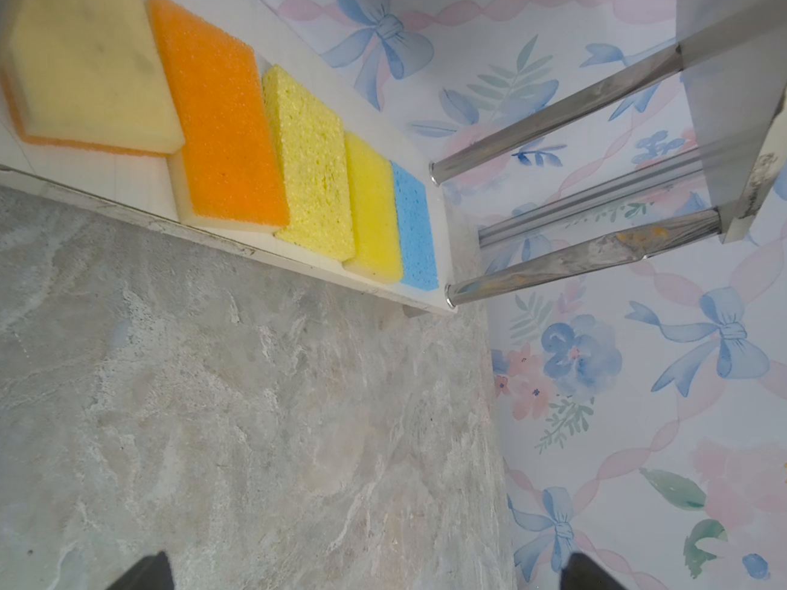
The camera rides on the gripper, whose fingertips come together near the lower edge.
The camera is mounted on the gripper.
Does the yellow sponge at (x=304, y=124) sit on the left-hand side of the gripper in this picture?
Yep
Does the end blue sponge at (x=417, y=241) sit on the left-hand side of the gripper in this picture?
Nope
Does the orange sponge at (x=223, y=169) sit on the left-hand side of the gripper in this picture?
Yep
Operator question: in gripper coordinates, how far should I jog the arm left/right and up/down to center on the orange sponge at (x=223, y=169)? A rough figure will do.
Left by 0.08 meters and up by 0.07 meters
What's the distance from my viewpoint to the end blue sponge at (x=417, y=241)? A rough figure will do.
0.44 meters
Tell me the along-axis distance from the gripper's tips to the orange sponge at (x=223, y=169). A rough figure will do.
0.20 meters
